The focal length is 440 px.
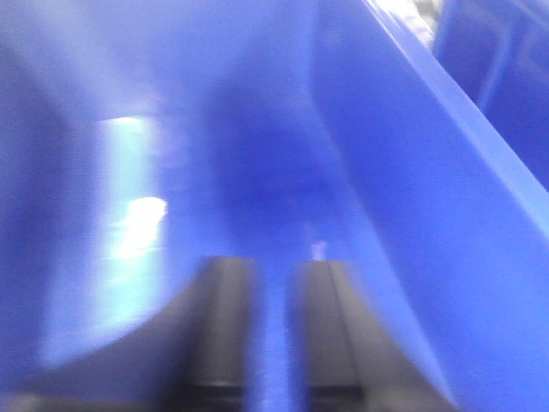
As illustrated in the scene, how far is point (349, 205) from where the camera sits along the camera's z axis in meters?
0.423

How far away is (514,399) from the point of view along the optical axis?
0.248m

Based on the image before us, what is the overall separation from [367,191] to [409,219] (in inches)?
3.06

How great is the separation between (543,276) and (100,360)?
21.1cm

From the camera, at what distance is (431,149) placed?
28.7 centimetres

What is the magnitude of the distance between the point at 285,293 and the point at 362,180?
0.425ft

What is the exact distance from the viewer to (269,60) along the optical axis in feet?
1.551

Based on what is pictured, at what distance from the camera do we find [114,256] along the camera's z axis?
38.6cm

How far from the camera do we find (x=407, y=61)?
0.989ft

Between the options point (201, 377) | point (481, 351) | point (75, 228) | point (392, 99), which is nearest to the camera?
point (201, 377)

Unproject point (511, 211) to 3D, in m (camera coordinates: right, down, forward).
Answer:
(0.119, 0.003, 0.226)

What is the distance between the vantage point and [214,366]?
0.253ft

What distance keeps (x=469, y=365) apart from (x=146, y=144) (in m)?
0.368

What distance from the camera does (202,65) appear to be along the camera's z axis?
0.459 meters

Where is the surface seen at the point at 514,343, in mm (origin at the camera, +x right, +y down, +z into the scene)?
(127, 73, 242)

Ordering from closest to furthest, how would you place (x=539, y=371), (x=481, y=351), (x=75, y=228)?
(x=539, y=371)
(x=481, y=351)
(x=75, y=228)

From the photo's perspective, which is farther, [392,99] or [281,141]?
[281,141]

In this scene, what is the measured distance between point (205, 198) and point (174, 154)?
75 millimetres

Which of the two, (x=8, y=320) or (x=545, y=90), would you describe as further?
(x=545, y=90)

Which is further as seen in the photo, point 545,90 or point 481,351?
point 545,90

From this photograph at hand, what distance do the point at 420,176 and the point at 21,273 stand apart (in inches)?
12.19

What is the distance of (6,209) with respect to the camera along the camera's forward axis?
0.338 meters

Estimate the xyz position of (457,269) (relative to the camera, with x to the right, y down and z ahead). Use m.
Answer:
(0.115, 0.039, 0.282)
